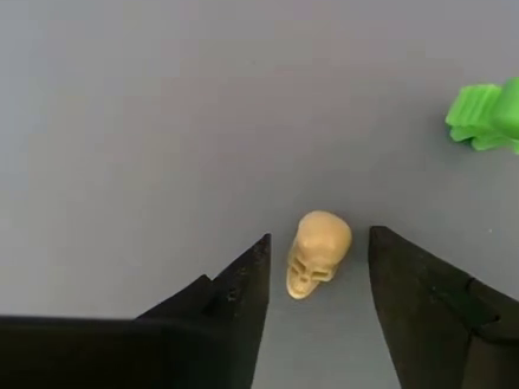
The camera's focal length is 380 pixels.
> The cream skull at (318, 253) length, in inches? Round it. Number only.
1
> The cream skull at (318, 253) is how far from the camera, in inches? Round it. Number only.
4
